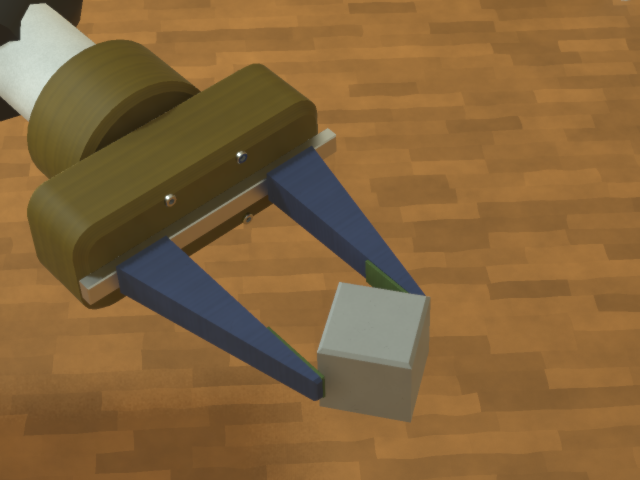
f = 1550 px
Question: Is the cube at (x=374, y=351) farther from the camera than point (x=609, y=412)? Answer yes or no.
Answer: no

Question: Where along the depth axis is point (x=387, y=408), counting from the camera, in centimetres? Number only.
Answer: 54.1

Question: Is the gap between the camera and point (x=7, y=83) smaller than 80 centimetres? Answer yes or no.
Answer: yes

Question: What's the distance to point (x=483, y=21) from the camera position, in centimetres? Number only.
Answer: 200.0

Question: For this image, determine the depth of point (x=334, y=93). Give it in centimetres. Number only.
Answer: 187.8

Question: Estimate the camera's range to point (x=601, y=331). Give it in centimetres. Number only.
Answer: 157.3

Question: Distance from point (x=609, y=412) to point (x=334, y=93), in centimetres? Number only.
Answer: 58.0

Question: Estimate depth: point (x=316, y=149). Give it in centimetres. Number only.
Answer: 61.2

